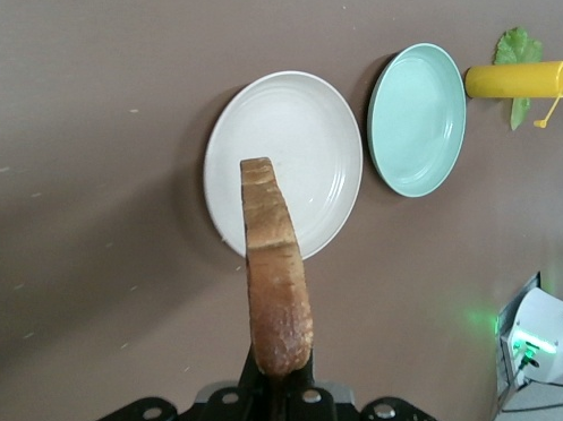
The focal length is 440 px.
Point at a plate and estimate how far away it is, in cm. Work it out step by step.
Location: (416, 113)
Edges: (416, 45), (416, 196)
Apparent span = 196 - 45 = 151 px
True span ≈ 19.9 cm
Depth = focal length * true span / apparent span = 440 * 19.9 / 151 = 58.0 cm
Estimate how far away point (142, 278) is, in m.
0.398
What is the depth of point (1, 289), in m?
0.327
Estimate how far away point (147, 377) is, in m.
0.416
